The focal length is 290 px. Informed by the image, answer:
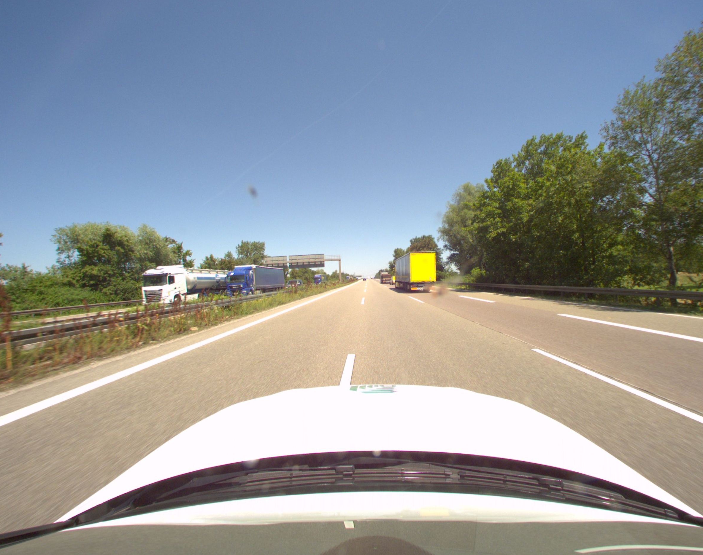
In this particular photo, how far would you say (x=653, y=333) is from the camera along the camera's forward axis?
21.7 ft

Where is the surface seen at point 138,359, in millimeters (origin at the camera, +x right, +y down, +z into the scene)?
(-4405, 1676, 6292)

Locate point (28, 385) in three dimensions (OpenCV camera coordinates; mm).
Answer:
(-5216, 1738, 5026)

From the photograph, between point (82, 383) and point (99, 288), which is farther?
point (99, 288)

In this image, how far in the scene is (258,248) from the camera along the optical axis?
80845mm

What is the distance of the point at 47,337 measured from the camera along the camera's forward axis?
648cm

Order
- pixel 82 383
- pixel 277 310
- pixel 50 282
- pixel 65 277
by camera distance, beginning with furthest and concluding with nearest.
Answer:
pixel 65 277, pixel 50 282, pixel 277 310, pixel 82 383

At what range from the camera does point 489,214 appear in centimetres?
2537

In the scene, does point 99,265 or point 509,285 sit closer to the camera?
point 509,285

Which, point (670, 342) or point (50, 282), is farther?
point (50, 282)

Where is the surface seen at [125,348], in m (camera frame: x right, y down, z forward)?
(-5.46, 1.71, 7.37)

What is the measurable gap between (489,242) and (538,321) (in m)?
19.1

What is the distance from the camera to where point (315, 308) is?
1580cm

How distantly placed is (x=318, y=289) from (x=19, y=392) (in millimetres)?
29696

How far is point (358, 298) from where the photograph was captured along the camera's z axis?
2208 centimetres

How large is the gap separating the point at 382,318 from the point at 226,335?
209 inches

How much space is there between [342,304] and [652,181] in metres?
16.5

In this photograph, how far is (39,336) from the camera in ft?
20.8

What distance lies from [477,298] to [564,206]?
8259mm

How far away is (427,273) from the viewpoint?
26.9m

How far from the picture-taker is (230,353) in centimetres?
644

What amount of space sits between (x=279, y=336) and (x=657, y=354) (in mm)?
8191

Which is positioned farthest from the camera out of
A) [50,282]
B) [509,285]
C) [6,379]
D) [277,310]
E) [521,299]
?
[50,282]
